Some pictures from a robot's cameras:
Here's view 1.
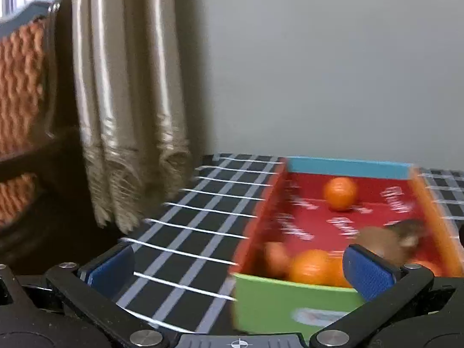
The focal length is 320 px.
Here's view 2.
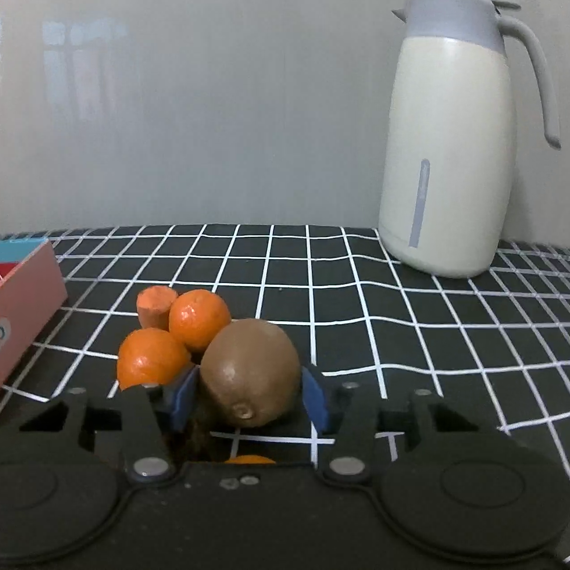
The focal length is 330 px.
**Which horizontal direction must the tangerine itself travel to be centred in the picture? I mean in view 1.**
left

